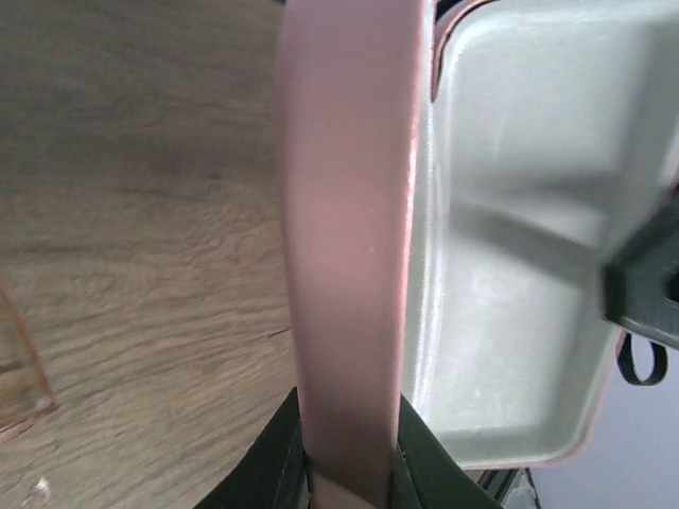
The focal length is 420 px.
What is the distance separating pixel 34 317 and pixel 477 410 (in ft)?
0.863

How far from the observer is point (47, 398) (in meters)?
0.250

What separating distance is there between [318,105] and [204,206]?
347mm

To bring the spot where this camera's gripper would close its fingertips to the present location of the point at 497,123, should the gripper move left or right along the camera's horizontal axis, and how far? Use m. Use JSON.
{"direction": "right", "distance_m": 0.042}

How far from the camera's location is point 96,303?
0.284 metres

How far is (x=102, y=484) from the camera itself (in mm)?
260

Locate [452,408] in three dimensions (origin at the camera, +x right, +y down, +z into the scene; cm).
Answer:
(4.0, 5.6, 15.3)

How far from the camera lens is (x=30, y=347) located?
0.820 ft

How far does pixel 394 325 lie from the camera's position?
0.055m

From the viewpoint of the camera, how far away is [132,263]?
1.015 feet

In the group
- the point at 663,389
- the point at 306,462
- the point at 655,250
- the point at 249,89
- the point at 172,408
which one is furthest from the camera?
the point at 663,389

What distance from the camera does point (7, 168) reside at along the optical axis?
0.265 m

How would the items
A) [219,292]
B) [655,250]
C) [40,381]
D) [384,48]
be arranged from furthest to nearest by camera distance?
[219,292] > [40,381] > [655,250] > [384,48]

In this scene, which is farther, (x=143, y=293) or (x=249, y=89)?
(x=249, y=89)

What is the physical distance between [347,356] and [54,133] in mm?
328

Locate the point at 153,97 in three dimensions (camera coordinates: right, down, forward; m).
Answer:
(-0.166, -0.141, 0.360)

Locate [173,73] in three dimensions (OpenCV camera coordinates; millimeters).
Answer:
(-158, -171, 382)

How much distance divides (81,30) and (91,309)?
0.731 ft

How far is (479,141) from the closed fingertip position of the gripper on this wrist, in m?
0.081

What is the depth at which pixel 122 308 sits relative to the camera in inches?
11.66

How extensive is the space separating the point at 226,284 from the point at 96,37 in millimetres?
227

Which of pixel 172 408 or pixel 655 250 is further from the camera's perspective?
pixel 172 408

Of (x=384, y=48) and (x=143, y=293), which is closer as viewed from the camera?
(x=384, y=48)

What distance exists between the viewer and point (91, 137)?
310 mm

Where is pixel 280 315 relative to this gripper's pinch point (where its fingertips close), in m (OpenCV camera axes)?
(-0.062, 0.021, 0.310)

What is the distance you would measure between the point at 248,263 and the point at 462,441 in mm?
279

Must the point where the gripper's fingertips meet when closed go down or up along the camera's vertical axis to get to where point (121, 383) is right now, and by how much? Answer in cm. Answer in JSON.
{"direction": "down", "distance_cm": 5.1}
